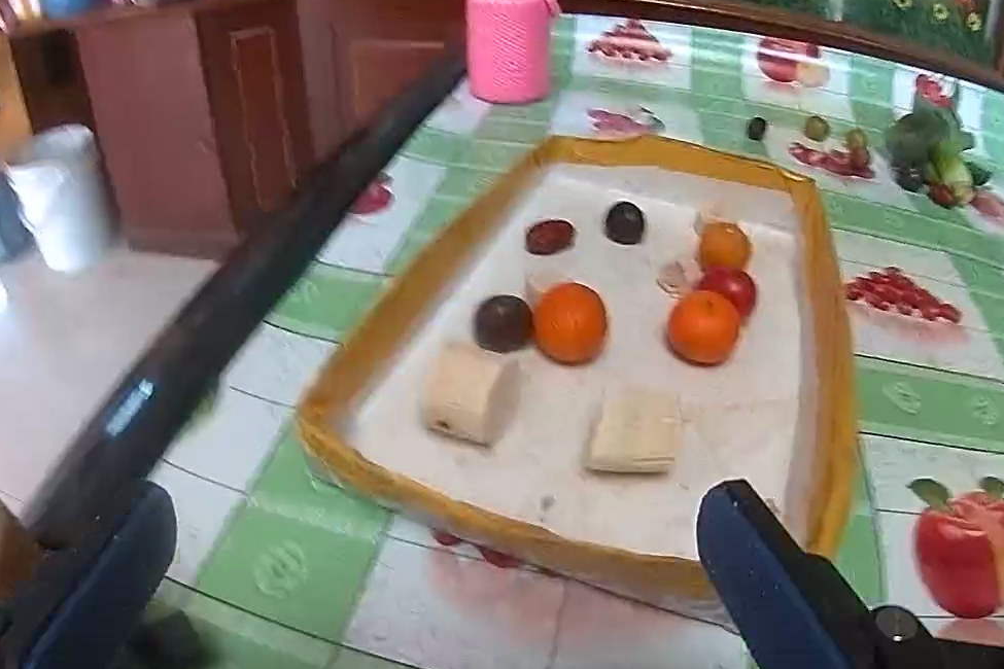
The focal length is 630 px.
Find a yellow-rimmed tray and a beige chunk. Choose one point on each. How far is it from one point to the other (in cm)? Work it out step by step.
Yellow-rimmed tray: at (772, 417), depth: about 24.8 cm
Beige chunk: at (470, 398), depth: about 23.2 cm
Offset across the image: about 13.7 cm
Depth offset = 24.8 - 23.2 = 1.6 cm
Distance = sqrt(offset across the image^2 + depth offset^2) = sqrt(13.7^2 + 1.6^2) = 13.8 cm
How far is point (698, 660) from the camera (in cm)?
16.9
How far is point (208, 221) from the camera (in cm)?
163.2
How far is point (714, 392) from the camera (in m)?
0.264
